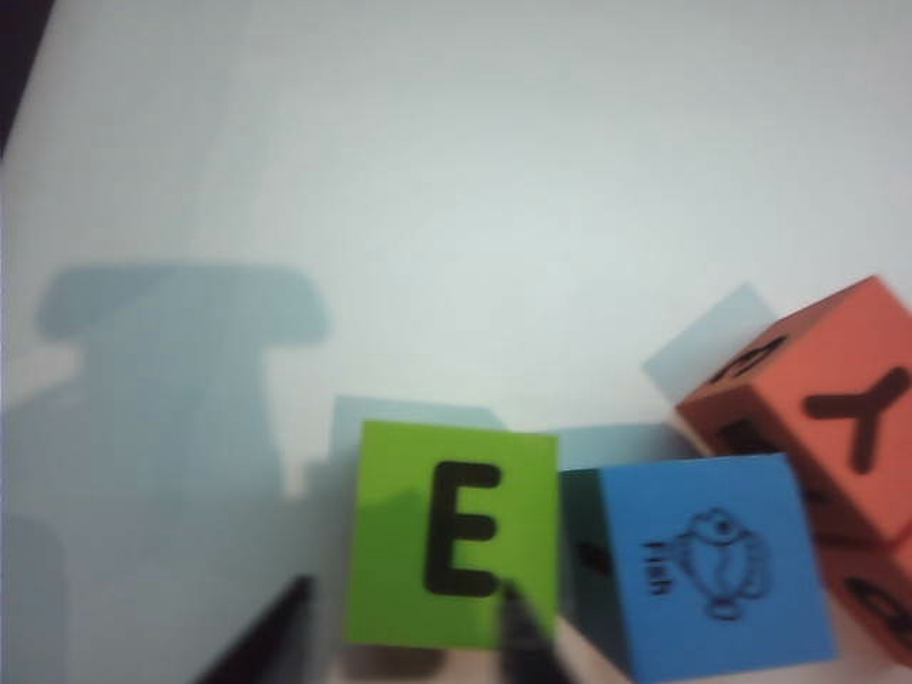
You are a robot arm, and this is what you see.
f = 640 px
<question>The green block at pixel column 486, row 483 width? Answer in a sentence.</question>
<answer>That'd be about 48mm.</answer>
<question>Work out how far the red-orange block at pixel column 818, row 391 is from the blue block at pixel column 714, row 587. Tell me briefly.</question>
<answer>About 58mm, straight-line.</answer>
